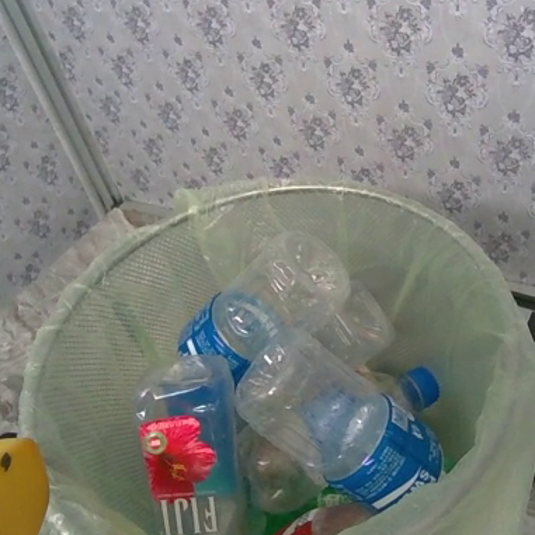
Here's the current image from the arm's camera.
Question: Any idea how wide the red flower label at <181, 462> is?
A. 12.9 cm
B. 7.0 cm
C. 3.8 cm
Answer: C

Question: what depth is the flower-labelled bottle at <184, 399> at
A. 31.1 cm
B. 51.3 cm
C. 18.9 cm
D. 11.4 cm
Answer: A

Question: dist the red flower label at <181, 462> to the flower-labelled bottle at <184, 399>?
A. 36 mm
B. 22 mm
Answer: A

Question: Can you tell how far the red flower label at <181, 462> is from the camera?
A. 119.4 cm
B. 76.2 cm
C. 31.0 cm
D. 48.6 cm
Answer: C

